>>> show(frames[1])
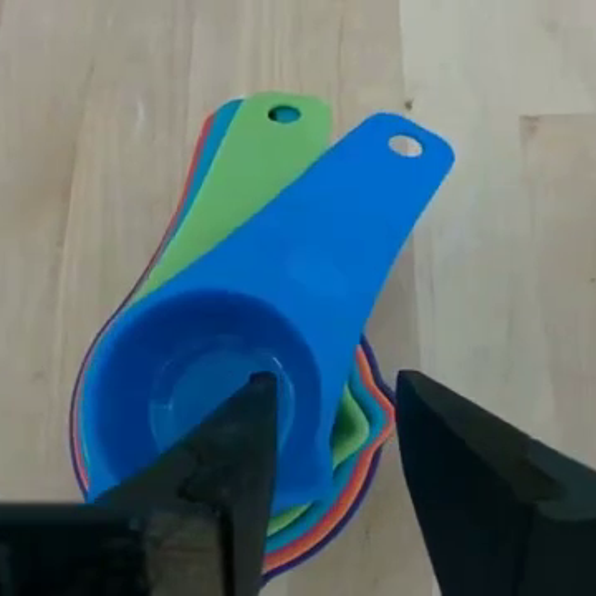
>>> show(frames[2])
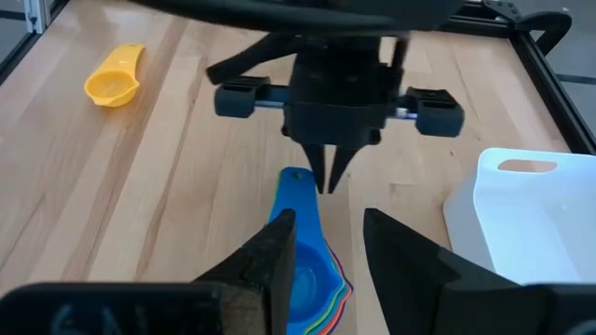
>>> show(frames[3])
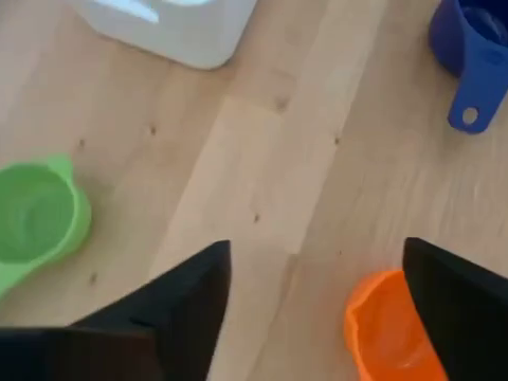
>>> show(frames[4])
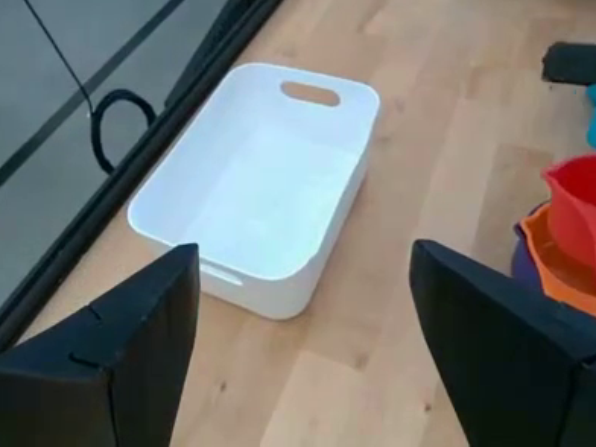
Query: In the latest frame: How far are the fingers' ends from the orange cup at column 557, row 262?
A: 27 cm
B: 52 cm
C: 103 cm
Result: A
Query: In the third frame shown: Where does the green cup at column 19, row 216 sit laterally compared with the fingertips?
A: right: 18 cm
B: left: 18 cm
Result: B
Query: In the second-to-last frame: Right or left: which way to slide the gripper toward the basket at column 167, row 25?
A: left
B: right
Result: A
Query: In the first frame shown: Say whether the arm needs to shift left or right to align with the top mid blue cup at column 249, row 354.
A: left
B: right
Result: A
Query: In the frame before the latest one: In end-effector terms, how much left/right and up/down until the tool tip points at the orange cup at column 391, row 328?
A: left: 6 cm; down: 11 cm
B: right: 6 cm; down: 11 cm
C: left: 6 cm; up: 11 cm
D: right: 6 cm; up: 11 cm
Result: B
